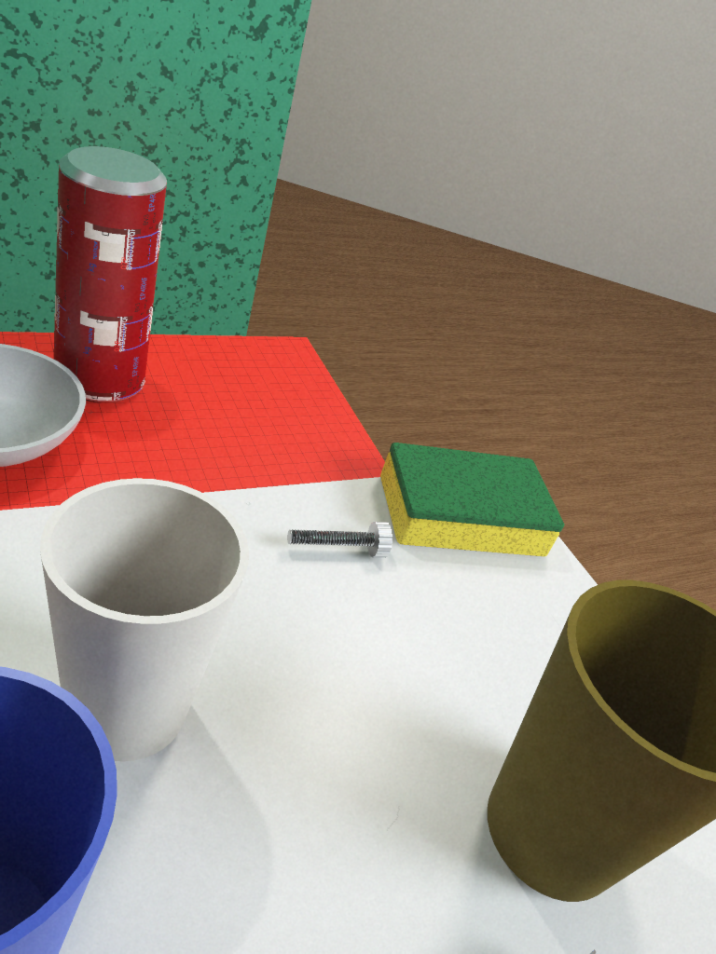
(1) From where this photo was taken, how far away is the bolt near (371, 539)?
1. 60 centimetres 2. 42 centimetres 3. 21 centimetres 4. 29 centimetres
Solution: 2
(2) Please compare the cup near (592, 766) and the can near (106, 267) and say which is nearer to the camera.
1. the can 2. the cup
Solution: 2
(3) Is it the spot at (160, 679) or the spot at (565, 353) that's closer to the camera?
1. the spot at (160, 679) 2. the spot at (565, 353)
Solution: 1
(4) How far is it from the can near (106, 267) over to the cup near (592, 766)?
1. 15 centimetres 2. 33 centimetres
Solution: 2
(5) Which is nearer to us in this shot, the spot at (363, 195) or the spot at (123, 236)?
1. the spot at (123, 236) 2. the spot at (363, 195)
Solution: 1
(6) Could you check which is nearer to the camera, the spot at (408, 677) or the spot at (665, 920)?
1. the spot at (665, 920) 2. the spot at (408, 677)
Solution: 1
